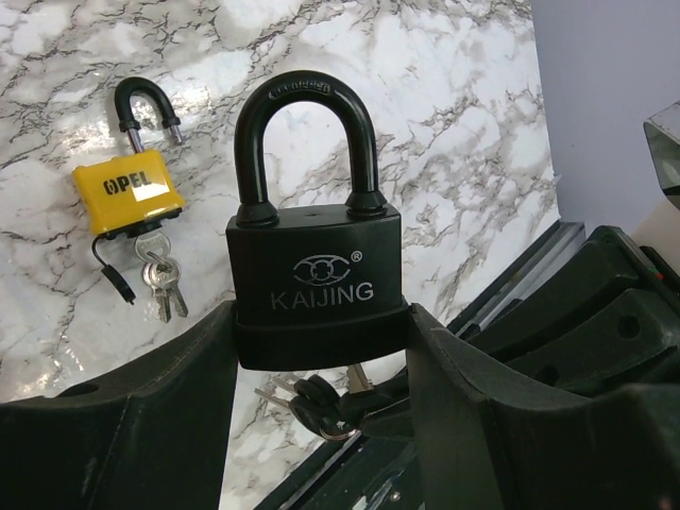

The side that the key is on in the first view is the left.
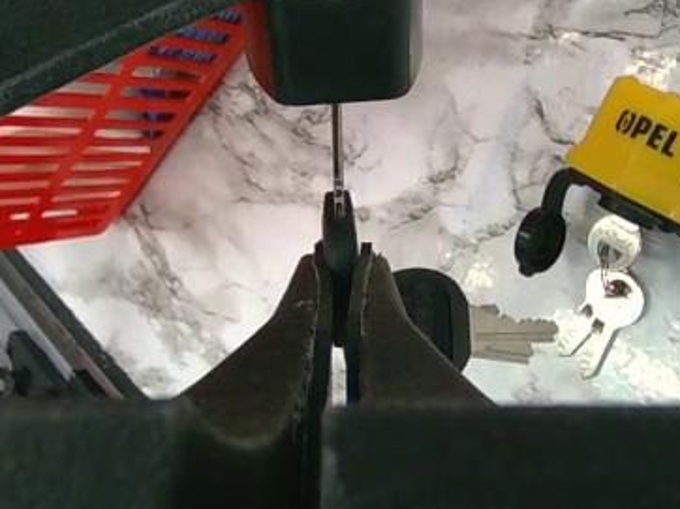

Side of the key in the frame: right.
